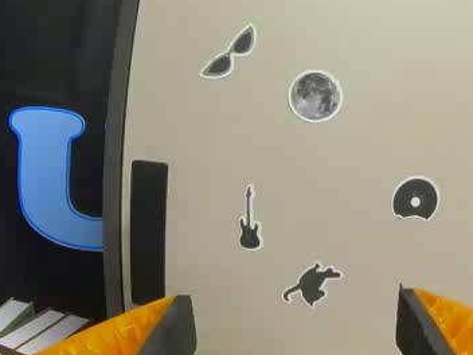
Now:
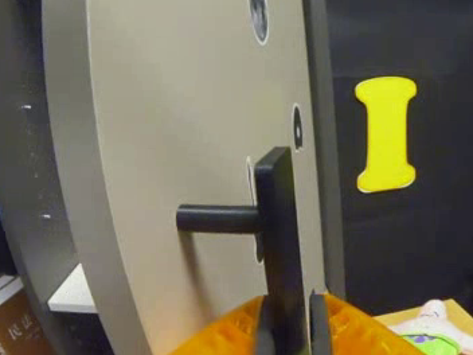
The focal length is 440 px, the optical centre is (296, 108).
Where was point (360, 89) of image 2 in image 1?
hidden
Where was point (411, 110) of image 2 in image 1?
out of view
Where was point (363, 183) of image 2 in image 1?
hidden
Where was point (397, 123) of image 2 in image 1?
out of view
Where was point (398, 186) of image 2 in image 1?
hidden
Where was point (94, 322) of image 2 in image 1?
hidden
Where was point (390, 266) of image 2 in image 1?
hidden
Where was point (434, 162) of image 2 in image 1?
out of view
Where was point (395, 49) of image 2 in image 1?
out of view
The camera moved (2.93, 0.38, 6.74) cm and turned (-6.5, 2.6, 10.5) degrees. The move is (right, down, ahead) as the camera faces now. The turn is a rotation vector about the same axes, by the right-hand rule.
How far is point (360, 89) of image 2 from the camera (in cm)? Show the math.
In image 1: hidden, so can't triangulate
Depth ~ 99.4 cm
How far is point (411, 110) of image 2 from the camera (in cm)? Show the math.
In image 1: out of view, so can't triangulate
Depth ~ 102.4 cm
